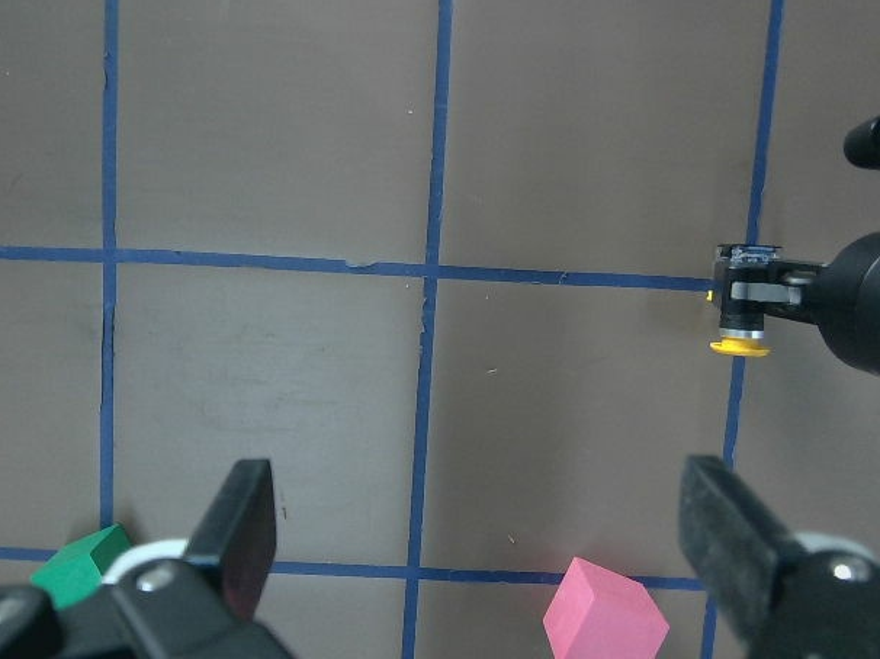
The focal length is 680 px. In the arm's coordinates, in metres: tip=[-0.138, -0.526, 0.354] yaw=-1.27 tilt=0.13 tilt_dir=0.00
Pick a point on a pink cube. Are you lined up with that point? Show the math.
Pink cube: at (600, 616)
Going straight down, the gripper lands at: (435, 322)
Error right in the picture ≈ 0.111 m
Error up in the picture ≈ -0.201 m
Picture right, in the arm's axes = (cos(yaw), sin(yaw)) = (cos(-1.27), sin(-1.27)) = (0.296, -0.955)
Picture up, in the arm's axes = (-sin(yaw), cos(yaw)) = (0.955, 0.296)
Move = error right × picture right + error up × picture up = 0.111 × (0.296, -0.955) + (-0.201) × (0.955, 0.296) = (-0.159, -0.166) m
Goal = tip + move = (-0.138, -0.526) + (-0.159, -0.166) = (-0.297, -0.692) m
Length of the move = √((-0.159)² + (-0.166)²) = 0.230 m
Lined up (within 0.02 m)? 0.230 ≥ 0.02, so no
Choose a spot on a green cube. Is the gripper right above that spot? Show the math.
Green cube: at (71, 575)
Going straight down, the gripper lands at: (435, 322)
Error right in the picture ≈ -0.255 m
Error up in the picture ≈ -0.168 m
Picture right, in the arm's axes = (cos(yaw), sin(yaw)) = (cos(-1.27), sin(-1.27)) = (0.296, -0.955)
Picture up, in the arm's axes = (-sin(yaw), cos(yaw)) = (0.955, 0.296)
Move = error right × picture right + error up × picture up = -0.255 × (0.296, -0.955) + (-0.168) × (0.955, 0.296) = (-0.236, 0.194) m
Goal = tip + move = (-0.138, -0.526) + (-0.236, 0.194) = (-0.374, -0.332) m
Length of the move = √((-0.236)² + 0.194²) = 0.306 m
Lined up (within 0.02 m)? 0.306 ≥ 0.02, so no
